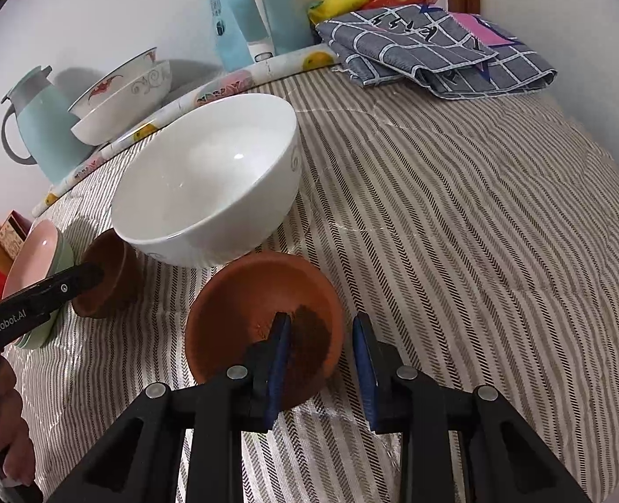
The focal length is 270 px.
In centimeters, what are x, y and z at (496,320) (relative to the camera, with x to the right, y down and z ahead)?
(9.3, 3.5, 10.9)

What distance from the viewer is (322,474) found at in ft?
0.300

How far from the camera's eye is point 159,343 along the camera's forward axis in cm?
14.3

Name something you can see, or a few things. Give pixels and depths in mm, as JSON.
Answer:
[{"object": "orange-brown bowl", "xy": [251, 300], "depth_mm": 124}]

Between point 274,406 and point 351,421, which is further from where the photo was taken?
point 351,421

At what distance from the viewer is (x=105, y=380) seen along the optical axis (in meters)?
0.134

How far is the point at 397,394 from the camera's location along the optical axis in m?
0.069

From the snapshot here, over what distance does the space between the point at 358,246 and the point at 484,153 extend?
0.129 metres

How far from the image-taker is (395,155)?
0.181m

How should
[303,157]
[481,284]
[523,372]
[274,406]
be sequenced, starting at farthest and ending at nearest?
[303,157] > [481,284] > [523,372] > [274,406]

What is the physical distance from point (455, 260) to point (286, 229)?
10.0 cm

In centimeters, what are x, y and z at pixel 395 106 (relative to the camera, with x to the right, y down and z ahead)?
(7.8, -13.3, 21.4)

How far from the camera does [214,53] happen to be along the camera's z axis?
376 mm

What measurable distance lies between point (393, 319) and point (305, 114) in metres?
0.201

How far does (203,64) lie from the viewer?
389 millimetres

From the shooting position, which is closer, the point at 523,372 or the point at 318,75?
the point at 523,372

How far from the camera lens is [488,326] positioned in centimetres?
10.9

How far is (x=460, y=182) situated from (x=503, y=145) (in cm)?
7.3
